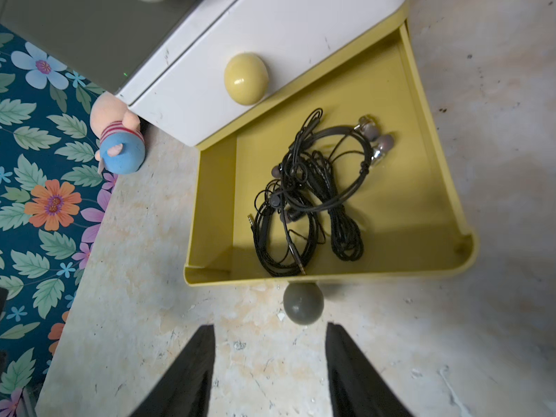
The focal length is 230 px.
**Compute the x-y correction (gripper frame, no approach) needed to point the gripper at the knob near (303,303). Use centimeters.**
The sideways and vertical offset from the gripper's axis to the knob near (303,303) is 2.6cm right and 3.6cm down.

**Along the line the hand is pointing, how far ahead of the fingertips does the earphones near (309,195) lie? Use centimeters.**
Something like 13.5cm.

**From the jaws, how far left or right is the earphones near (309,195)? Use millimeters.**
41mm right to line up with the earphones near (309,195).

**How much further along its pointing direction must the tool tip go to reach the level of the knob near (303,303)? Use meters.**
About 0.049m, forward only.

